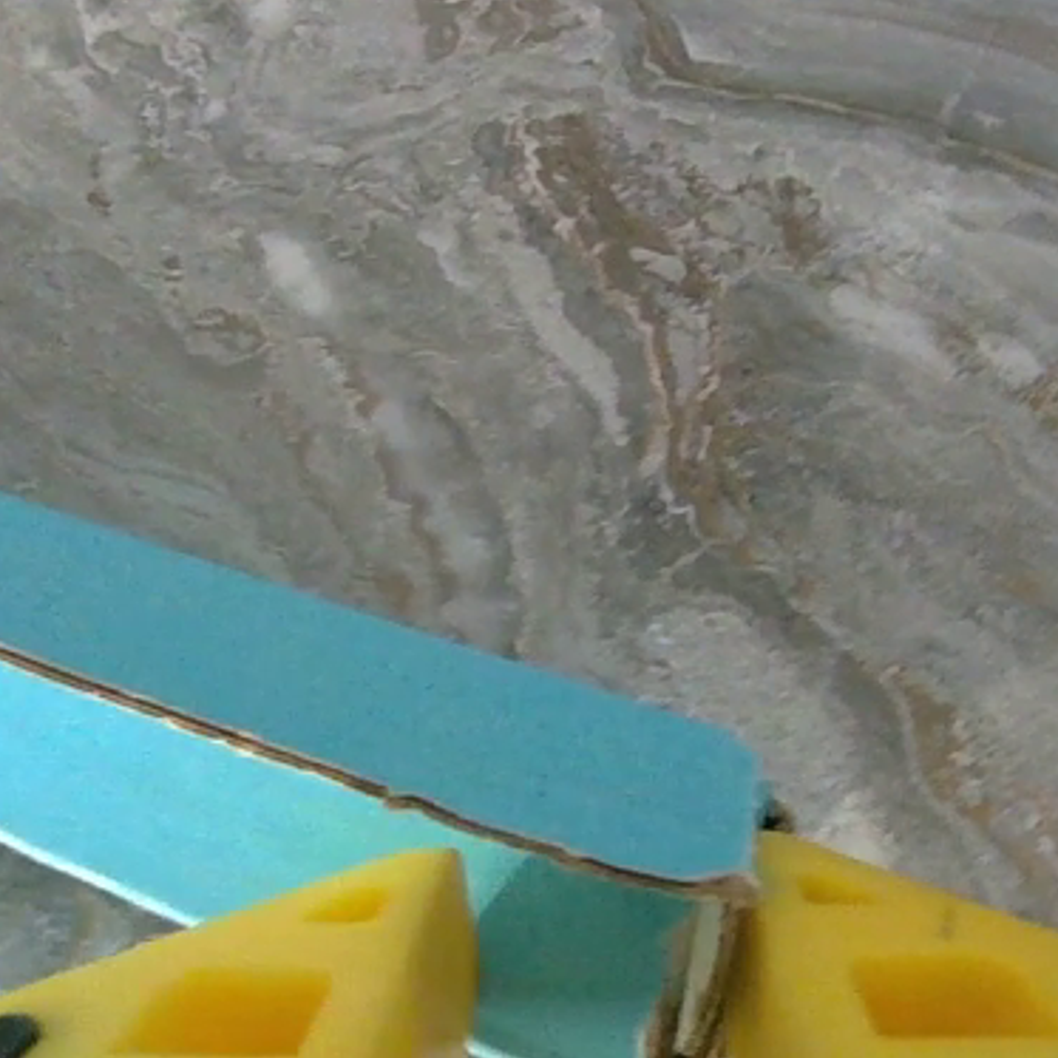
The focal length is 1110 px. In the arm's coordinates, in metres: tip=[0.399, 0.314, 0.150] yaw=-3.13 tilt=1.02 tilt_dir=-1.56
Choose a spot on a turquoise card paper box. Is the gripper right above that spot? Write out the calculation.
Turquoise card paper box: at (202, 736)
Spot straight below the gripper: (586, 900)
Error right in the image: about -0.031 m
Error up in the image: about 0.010 m
Image right, in the arm's axes = (cos(yaw), sin(yaw)) = (cos(-3.13), sin(-3.13)) = (-1.000, -0.012)
Image up, in the arm's axes = (-sin(yaw), cos(yaw)) = (0.012, -1.000)
Move = error right * image right + error up * image up = -0.031 * (-1.000, -0.012) + 0.010 * (0.012, -1.000) = (0.031, -0.010) m
New position = tip + move = (0.399, 0.314) + (0.031, -0.010) = (0.430, 0.304) m
Length of the move = sqrt(0.031^2 + (-0.010)^2) = 0.033 m
Lined up (within 0.02 m)? 0.033 >= 0.02, so no
